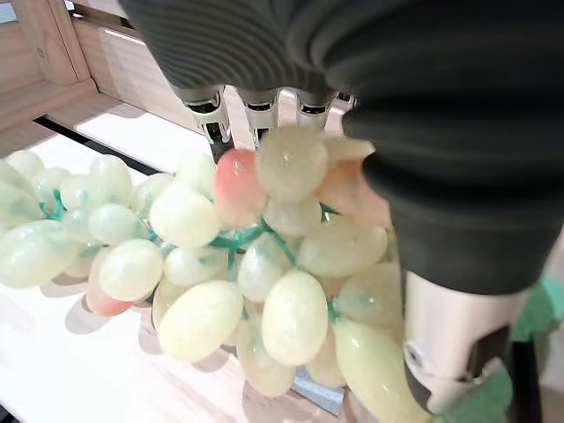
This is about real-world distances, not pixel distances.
Q: How far is the spot at pixel (322, 193) from the spot at pixel (486, 408)? A rough figure will do.
A: 77 mm
Q: How far is the spot at pixel (435, 369) to the spot at pixel (285, 71)? A rough figure will do.
A: 92 mm
Q: I'd like to know the distance between the spot at pixel (104, 188) and the spot at pixel (177, 77). A rough figure will do.
A: 75 mm
Q: The spot at pixel (505, 409) and the spot at pixel (104, 188): which is further from the camera?
A: the spot at pixel (104, 188)
Q: Give me the range from the camera to the spot at pixel (486, 408). A rough figure will do.
A: 77 mm
Q: Please report the distance between the lens and the spot at pixel (177, 77). A rough figure will do.
A: 89 mm
